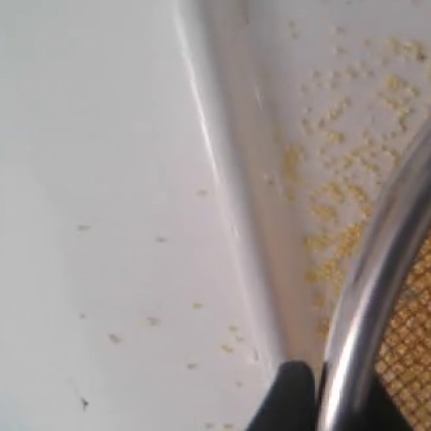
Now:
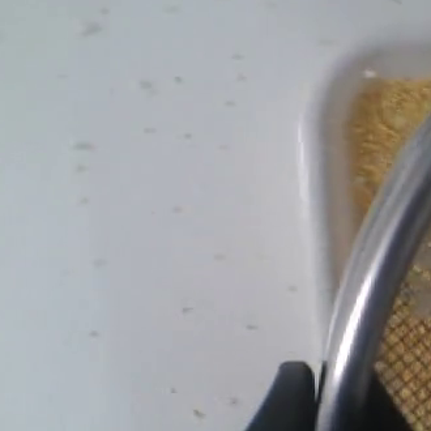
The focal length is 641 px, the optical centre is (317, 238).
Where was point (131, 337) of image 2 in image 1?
[28, 260]
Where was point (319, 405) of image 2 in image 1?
on the gripper
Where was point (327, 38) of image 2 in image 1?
out of view
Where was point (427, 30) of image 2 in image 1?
out of view
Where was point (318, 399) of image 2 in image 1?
on the gripper
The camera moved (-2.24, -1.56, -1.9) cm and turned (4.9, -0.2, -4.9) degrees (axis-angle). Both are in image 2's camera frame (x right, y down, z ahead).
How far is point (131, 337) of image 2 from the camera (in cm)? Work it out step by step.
Match in image 1: (28, 260)
Lens distortion: small
Corrected for the turn = (28, 260) rotated by (-4.9, 0.2, 4.9) degrees = (26, 290)
Shift in x = 26 − 131 = -105 px
Pixels from centre = 26 − 317 = -291 px
Depth = (focal length × move right − pixels from centre × move ahead) / shift = (641 × (-2.24) − (-291) × (-1.9)) / (-105) = (-1435.84 − 552.9) / (-105) = -1988.74 / (-105) = 18.9 cm
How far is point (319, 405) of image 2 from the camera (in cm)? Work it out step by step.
Match in image 1: it moves with the camera, so can't triangulate
Depth ≈ 9.5 cm
